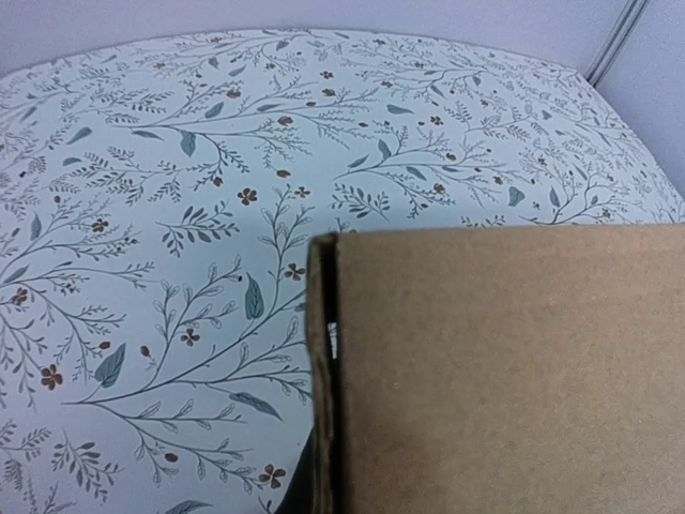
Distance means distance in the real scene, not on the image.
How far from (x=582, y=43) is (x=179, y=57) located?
30.37 inches

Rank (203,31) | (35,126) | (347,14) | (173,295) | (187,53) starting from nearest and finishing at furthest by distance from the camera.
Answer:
(173,295)
(35,126)
(187,53)
(203,31)
(347,14)

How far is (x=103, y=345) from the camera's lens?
8.19 inches

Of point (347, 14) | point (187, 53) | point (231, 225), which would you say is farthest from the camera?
point (347, 14)

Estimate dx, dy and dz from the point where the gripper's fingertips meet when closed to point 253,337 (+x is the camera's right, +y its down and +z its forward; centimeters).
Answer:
(-5.7, 0.4, 13.9)

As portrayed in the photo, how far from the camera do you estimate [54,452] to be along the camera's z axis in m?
0.162

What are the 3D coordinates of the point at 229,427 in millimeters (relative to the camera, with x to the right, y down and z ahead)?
(-67, 107, 198)

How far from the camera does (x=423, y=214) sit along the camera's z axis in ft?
1.023

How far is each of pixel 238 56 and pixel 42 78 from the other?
0.289 metres

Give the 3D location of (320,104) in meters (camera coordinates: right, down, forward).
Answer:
(-0.020, -0.159, 0.373)

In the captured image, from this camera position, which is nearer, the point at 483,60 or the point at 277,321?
the point at 277,321

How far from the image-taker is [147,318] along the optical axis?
8.84 inches

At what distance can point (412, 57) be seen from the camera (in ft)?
1.554

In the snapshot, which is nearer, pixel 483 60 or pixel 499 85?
pixel 499 85

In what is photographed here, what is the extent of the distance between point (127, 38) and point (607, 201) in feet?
2.292

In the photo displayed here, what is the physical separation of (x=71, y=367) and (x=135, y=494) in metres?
0.095

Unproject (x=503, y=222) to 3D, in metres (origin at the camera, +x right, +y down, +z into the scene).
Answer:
(0.157, -0.028, 0.324)

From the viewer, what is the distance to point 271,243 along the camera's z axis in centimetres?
27.2

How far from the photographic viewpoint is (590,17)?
0.514 m

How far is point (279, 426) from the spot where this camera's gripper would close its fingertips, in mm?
129

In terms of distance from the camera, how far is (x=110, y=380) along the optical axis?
19.7 cm

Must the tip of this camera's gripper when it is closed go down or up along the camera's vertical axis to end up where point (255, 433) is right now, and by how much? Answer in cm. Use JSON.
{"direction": "down", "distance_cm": 5.8}

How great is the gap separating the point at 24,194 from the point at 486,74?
0.620 m

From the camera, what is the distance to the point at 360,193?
312 mm

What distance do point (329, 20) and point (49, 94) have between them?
41.0cm

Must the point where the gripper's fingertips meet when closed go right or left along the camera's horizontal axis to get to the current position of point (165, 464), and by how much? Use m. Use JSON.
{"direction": "left", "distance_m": 0.105}

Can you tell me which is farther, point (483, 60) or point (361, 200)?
point (483, 60)
